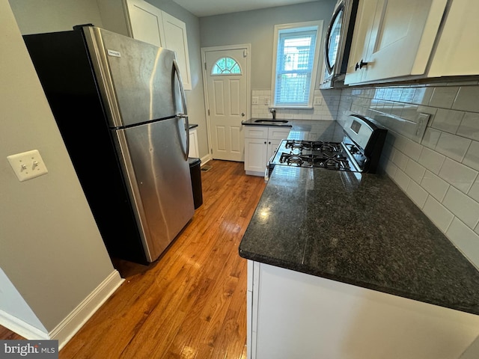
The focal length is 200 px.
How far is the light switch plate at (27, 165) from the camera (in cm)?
92.2
